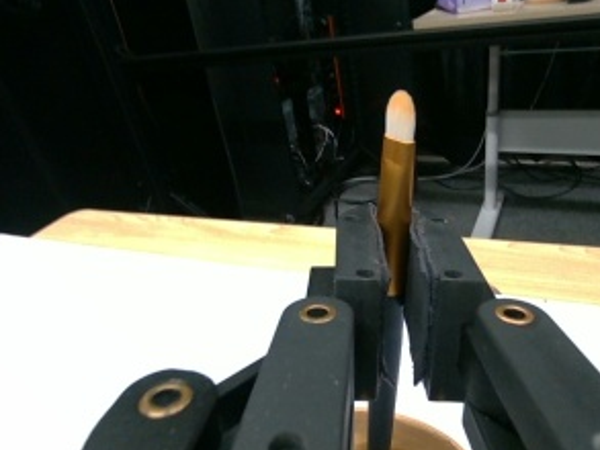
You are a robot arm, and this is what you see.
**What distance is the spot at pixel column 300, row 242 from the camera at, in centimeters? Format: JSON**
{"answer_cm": 45.2}

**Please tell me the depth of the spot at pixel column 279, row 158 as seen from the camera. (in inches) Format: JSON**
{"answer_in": 62.8}

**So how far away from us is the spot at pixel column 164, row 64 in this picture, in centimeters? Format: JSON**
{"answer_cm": 127.3}

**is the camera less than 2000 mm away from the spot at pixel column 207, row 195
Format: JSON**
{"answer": true}

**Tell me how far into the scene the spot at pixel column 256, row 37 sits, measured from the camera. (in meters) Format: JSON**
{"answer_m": 1.391}

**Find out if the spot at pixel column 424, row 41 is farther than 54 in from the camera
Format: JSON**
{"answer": false}

